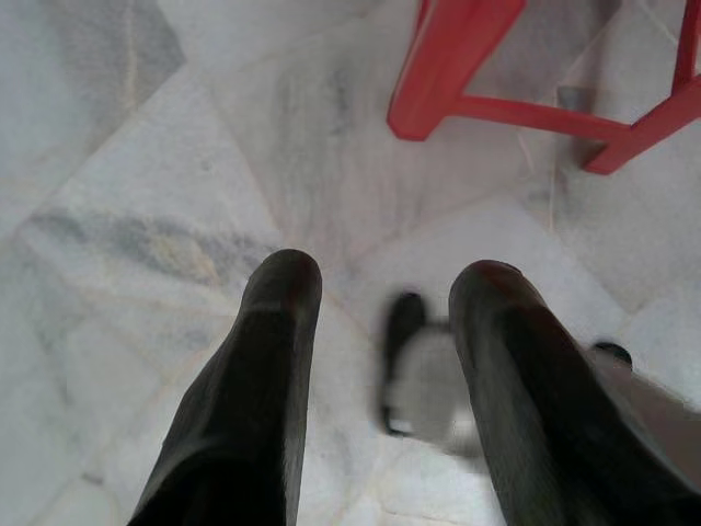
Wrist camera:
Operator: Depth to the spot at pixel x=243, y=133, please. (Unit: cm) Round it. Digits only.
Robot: 65
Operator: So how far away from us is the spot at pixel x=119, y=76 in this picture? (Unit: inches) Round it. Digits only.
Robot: 26
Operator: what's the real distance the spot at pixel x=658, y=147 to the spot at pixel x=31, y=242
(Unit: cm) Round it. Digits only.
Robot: 94
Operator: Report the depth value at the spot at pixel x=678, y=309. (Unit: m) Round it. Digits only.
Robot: 0.64
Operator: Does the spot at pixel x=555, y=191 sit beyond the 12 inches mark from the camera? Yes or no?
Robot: yes
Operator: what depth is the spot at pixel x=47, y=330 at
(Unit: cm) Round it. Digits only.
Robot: 66
